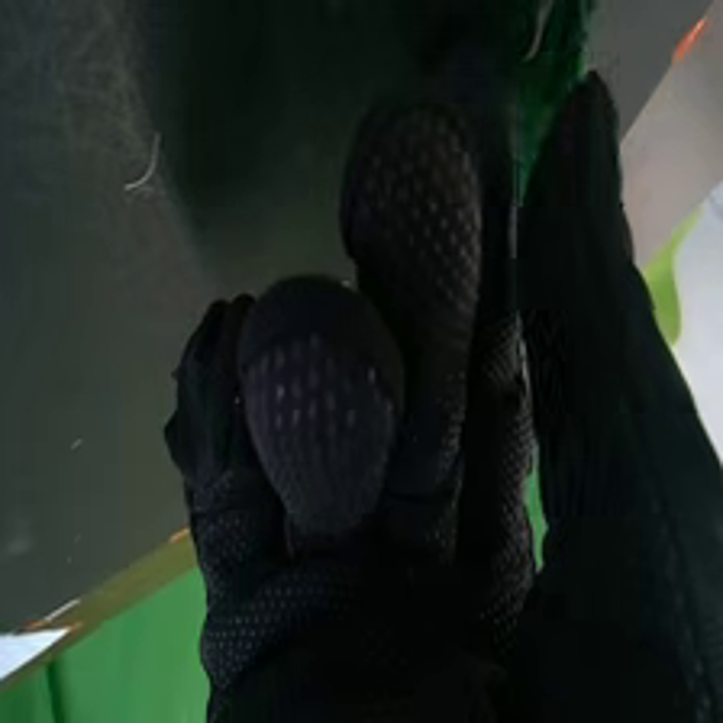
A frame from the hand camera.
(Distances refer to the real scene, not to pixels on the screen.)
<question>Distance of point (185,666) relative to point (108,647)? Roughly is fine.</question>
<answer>10 inches</answer>
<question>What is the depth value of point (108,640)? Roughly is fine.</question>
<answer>46 inches</answer>
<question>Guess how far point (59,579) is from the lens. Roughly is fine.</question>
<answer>10 inches</answer>
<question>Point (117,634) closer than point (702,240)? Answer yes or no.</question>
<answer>yes</answer>
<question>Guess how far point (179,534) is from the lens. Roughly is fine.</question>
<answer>12 inches</answer>
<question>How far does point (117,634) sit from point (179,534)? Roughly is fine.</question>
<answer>45 inches</answer>
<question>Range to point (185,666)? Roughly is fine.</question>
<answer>45 inches</answer>
